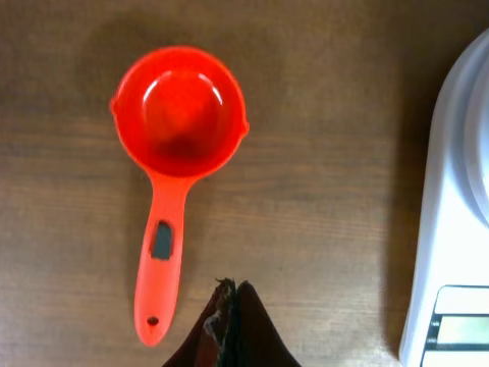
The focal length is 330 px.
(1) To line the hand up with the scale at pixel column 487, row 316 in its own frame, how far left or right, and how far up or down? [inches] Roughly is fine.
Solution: To center the scale at pixel column 487, row 316 on the tool axis, the gripper moves 6 inches to the right and 3 inches down.
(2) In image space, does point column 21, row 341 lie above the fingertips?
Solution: No.
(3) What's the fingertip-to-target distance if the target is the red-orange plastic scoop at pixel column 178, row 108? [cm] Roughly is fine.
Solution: The red-orange plastic scoop at pixel column 178, row 108 is 11 centimeters away.
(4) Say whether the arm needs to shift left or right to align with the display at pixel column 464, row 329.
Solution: Right.
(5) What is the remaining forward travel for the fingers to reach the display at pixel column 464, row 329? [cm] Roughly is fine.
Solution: Around 6 centimeters to go.
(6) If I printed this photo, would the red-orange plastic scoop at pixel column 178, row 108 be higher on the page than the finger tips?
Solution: Yes.
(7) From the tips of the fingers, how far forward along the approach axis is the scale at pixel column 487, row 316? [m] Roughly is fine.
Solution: 0.07 meters more.
